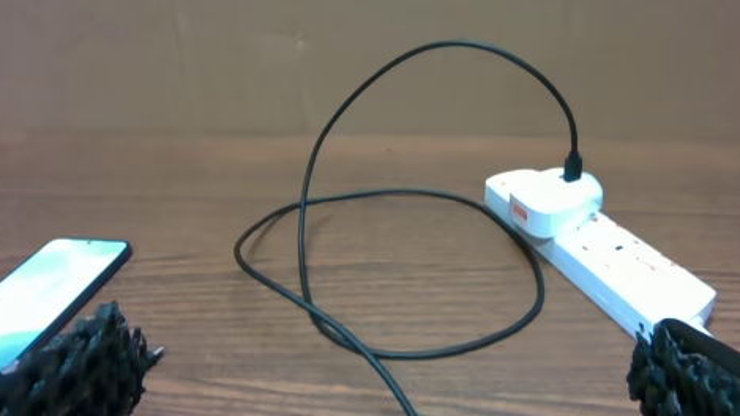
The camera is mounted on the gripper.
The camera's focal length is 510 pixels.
Is the phone at x=21, y=312 at a distance of less than 0.6 m from the tips of the gripper fingers? True or false? True
How far left/right must the TCP travel to sit in line with the white power strip at x=642, y=289, in meters? Right 0.16 m
would 0.09 m of forward travel leave the gripper short of the white power strip at x=642, y=289
True or false? True
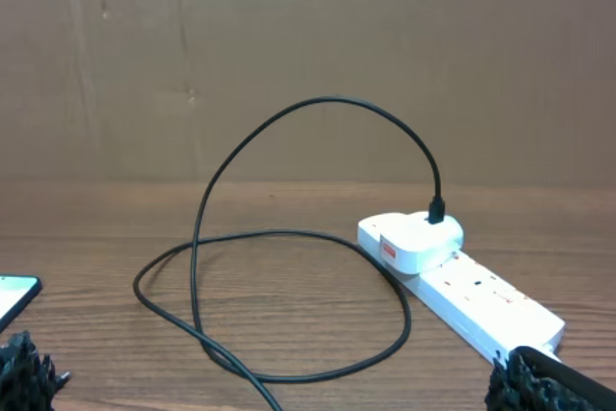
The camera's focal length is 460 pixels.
Is the white power strip at x=499, y=319 at a distance of less than 0.62 m from the tips of the gripper fingers? True or false? True
